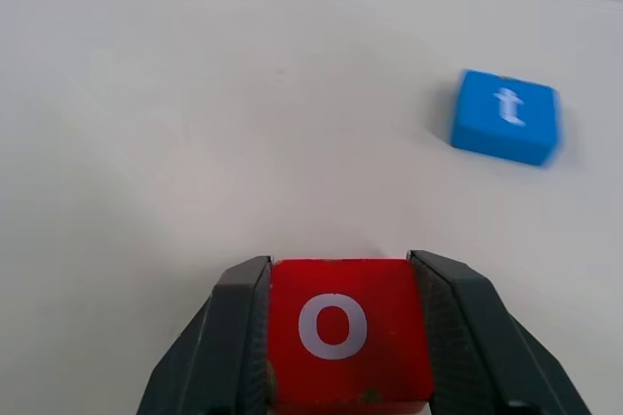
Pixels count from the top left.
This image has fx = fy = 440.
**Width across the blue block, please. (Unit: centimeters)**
3.2

